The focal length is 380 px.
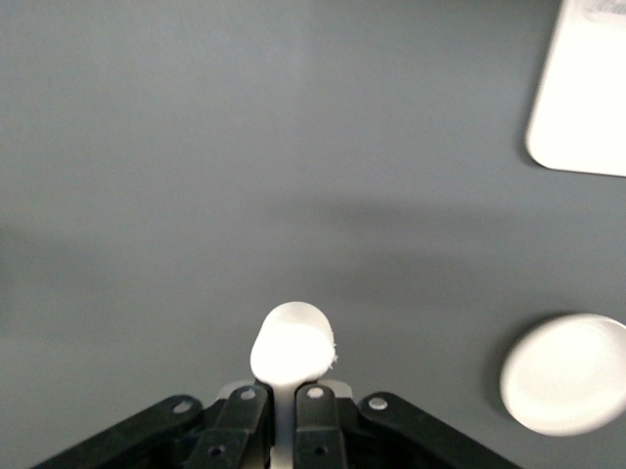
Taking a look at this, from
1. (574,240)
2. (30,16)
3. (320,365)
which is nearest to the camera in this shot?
(320,365)

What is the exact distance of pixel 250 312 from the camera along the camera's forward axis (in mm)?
499

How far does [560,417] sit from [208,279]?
21.96 inches

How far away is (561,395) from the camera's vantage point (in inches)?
22.00

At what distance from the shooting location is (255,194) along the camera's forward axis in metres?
0.450

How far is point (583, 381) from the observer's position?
1.817 feet

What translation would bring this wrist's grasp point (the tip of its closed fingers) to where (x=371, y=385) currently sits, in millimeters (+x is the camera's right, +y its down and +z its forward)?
(90, 150, 381)

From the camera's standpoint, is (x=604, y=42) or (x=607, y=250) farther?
(x=607, y=250)

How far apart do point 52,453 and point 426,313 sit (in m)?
0.583

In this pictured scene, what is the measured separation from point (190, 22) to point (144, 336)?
0.385 meters

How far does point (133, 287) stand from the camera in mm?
480

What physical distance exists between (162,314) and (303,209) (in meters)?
0.231

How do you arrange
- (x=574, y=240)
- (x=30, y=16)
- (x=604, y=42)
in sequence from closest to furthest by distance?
(x=30, y=16), (x=604, y=42), (x=574, y=240)

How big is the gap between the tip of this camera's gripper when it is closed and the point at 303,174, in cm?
31.3

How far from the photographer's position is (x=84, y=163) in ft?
1.407

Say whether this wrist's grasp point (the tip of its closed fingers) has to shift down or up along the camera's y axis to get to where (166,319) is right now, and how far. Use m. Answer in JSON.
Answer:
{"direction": "down", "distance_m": 0.043}

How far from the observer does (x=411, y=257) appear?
19.12 inches

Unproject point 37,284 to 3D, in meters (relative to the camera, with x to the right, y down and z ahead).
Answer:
(-0.350, 0.058, 0.472)

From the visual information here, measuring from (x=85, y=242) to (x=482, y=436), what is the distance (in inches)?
24.97

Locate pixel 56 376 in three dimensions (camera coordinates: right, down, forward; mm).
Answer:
(-356, 190, 515)

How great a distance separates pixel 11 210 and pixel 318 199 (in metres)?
0.361

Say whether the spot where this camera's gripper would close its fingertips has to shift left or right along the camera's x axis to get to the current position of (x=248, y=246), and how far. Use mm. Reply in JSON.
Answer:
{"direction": "left", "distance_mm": 73}

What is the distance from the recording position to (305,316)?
149 millimetres

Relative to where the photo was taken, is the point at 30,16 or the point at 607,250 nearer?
the point at 30,16

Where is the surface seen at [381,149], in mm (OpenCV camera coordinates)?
(77, -103, 440)

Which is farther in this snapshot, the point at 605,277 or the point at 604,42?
the point at 605,277

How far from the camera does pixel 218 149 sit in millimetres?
431
